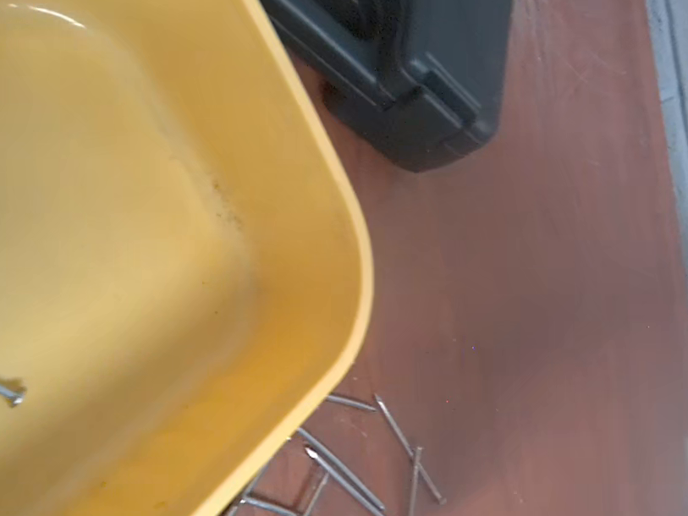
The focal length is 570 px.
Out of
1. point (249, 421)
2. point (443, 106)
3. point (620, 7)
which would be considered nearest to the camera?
point (249, 421)

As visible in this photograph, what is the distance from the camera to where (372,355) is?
0.963ft

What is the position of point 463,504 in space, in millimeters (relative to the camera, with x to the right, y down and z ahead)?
(70, 136, 315)

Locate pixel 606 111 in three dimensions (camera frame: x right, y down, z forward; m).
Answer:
(0.248, -0.128, 0.521)

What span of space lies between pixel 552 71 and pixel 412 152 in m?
0.229

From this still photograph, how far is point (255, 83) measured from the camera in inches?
8.37

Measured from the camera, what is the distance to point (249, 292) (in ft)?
0.817

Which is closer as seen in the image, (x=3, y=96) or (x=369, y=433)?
(x=3, y=96)

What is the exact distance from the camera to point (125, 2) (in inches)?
8.71

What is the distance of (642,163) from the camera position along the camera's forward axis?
1.834ft

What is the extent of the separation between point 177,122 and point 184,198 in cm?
2.8

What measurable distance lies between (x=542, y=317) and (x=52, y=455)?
0.316m

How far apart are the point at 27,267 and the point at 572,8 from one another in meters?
0.477

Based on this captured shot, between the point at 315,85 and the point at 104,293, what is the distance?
14.3 cm

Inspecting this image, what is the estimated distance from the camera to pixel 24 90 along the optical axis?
217 mm

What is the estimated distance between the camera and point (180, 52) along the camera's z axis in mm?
225

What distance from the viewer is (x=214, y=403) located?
0.213 meters

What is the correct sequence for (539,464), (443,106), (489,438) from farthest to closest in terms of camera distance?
(539,464), (489,438), (443,106)

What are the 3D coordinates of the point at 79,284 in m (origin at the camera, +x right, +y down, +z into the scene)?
(-0.090, 0.010, 0.214)

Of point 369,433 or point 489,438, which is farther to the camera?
point 489,438

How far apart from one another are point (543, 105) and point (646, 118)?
21.4cm

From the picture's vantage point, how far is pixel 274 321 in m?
0.238

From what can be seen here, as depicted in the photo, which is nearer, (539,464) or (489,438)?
(489,438)
